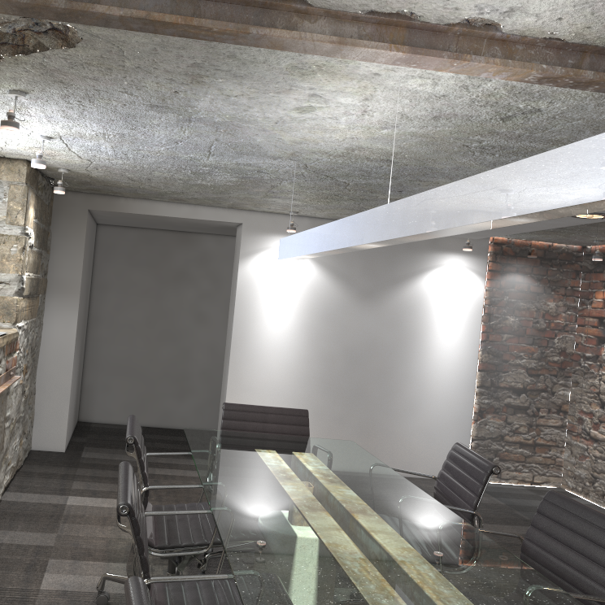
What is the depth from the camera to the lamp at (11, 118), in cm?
289.3
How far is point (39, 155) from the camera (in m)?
3.72
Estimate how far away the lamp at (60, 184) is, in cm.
479.7
